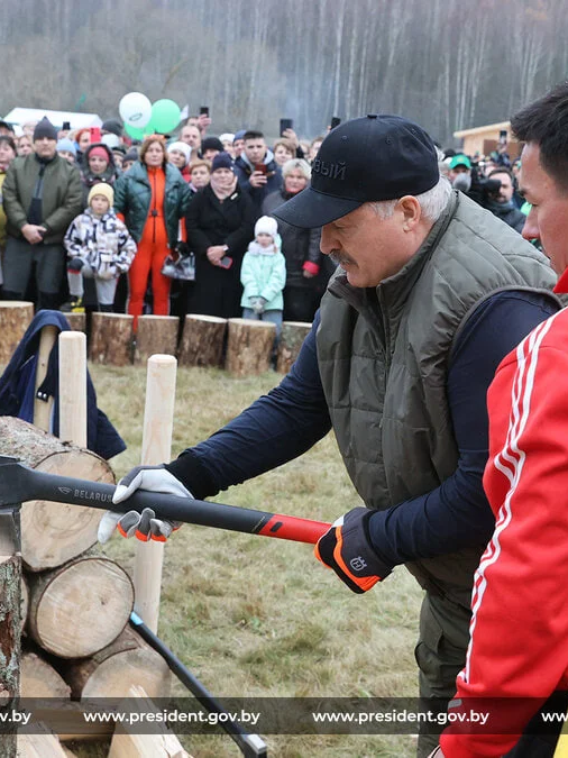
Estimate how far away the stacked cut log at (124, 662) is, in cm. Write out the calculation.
Endpoints: (64, 675), (171, 674)
Actual size ~ 36.8 cm
Size in pixels = sqrt((171 - 64)**2 + (675 - 674)**2) = 107 px
Focal length ~ 1080 px
Distance from the camera = focal length * actual size / size in pixels = 1080 * 36.8 / 107 = 371.4 cm
